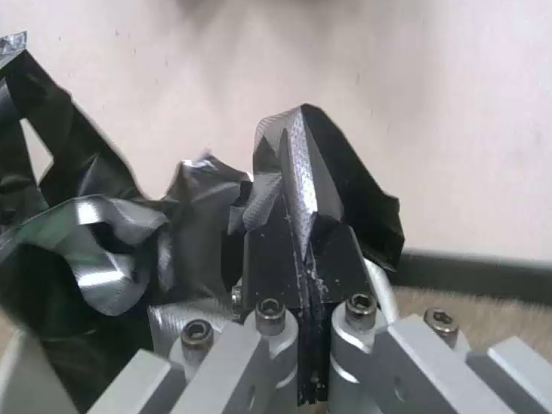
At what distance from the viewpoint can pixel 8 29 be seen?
0.580 metres

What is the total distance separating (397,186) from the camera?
55.6 centimetres

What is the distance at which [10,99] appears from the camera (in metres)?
0.202

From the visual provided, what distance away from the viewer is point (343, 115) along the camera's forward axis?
529 mm

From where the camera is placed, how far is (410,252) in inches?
23.10
